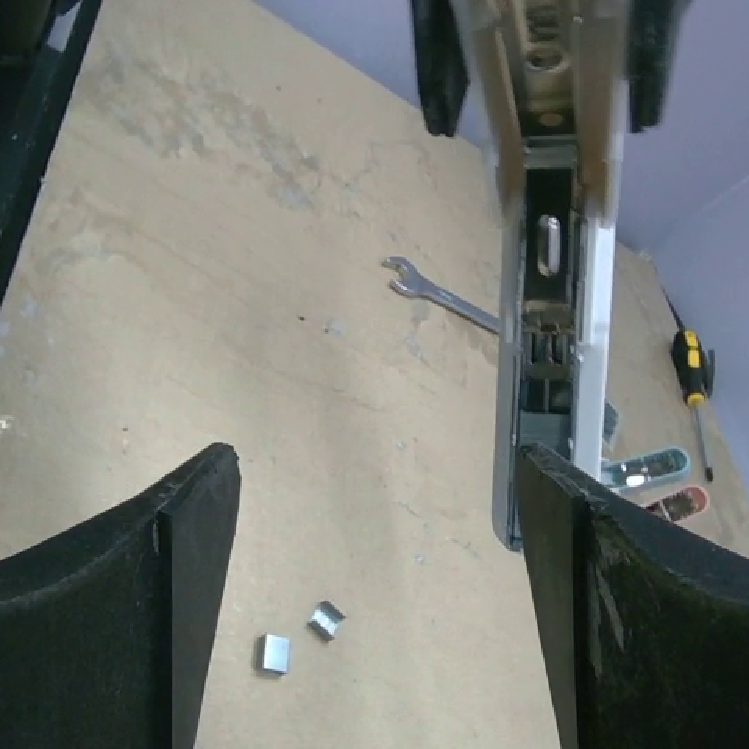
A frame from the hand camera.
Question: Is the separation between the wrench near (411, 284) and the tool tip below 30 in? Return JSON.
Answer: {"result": true}

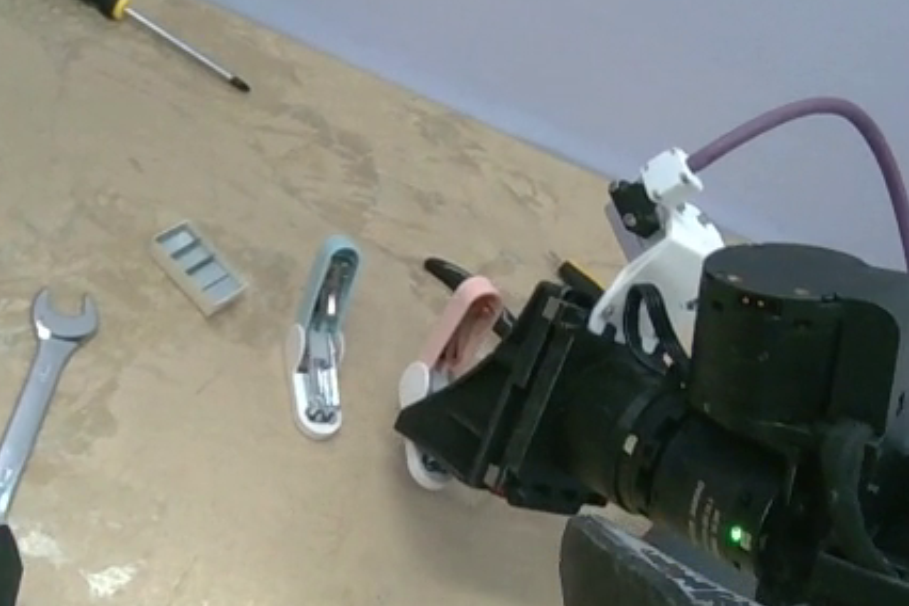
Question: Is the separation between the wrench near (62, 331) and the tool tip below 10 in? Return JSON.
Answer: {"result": false}

